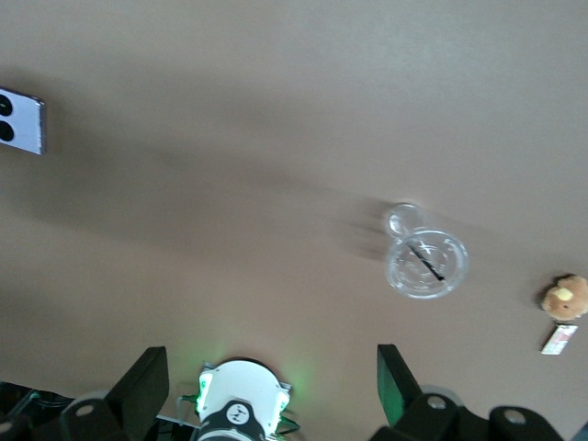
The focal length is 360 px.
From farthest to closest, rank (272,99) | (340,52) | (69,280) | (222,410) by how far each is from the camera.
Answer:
(69,280)
(222,410)
(272,99)
(340,52)

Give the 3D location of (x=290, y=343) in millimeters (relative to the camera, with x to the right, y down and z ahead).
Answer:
(-11, 235, 688)

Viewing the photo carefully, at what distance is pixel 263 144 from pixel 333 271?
9.63 inches

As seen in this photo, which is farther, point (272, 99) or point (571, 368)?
point (571, 368)

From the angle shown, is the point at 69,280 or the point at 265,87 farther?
the point at 69,280

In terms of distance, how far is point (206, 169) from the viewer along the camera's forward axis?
55.9 centimetres

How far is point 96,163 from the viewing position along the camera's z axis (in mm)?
570

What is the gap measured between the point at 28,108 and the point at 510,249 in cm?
77.8

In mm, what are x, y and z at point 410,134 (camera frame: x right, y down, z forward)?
(164, -126, 511)

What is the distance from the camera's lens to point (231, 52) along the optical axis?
19.19 inches

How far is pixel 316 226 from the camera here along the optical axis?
22.96 inches

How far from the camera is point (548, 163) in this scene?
1.678 ft

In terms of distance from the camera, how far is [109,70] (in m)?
0.51

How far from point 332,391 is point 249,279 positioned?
310 mm

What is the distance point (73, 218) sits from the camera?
615 mm

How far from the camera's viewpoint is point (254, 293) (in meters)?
0.65

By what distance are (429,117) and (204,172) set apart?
0.35 metres

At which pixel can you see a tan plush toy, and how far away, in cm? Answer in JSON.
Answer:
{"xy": [566, 298], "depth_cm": 56.1}
